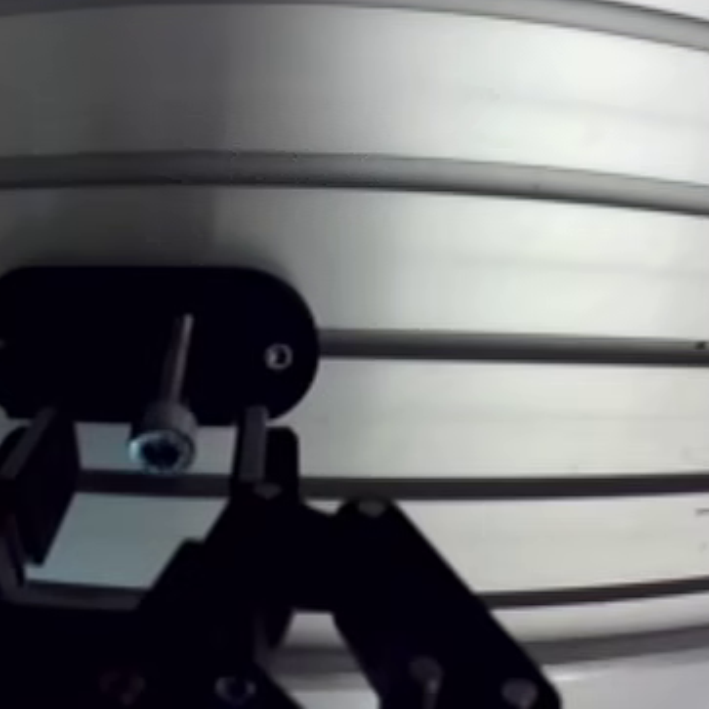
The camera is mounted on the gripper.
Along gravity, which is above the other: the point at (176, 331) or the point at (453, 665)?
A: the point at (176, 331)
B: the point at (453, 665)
B
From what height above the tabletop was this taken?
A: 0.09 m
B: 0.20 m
B
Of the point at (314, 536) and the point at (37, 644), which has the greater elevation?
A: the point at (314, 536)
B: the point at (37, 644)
B
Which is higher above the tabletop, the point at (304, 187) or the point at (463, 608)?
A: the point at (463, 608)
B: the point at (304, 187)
A
